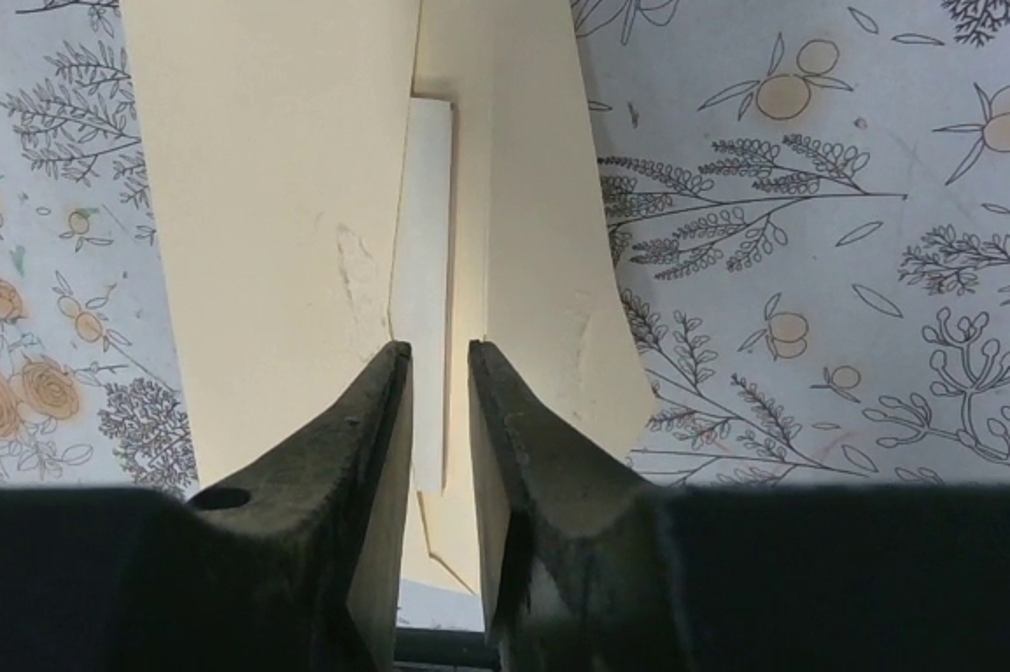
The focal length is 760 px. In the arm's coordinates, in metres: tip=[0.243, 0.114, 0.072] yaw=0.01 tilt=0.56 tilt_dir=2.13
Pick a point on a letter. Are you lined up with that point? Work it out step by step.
Letter: pixel (426, 259)
Where the gripper would land: (518, 240)
Offset right in the image ≈ -0.027 m
Offset up in the image ≈ -0.009 m
Image right, in the arm's axes = (cos(yaw), sin(yaw)) = (cos(0.01), sin(0.01)) = (1.000, 0.010)
Image up, in the arm's axes = (-sin(yaw), cos(yaw)) = (-0.010, 1.000)
Move = offset right * image right + offset up * image up = -0.027 * (1.000, 0.010) + (-0.009) * (-0.010, 1.000) = (-0.027, -0.009) m
Target = tip + move = (0.243, 0.114) + (-0.027, -0.009) = (0.216, 0.105) m
Length of the move = sqrt((-0.027)^2 + (-0.009)^2) = 0.028 m
Lined up (within 0.02 m)? 0.028 >= 0.02, so no
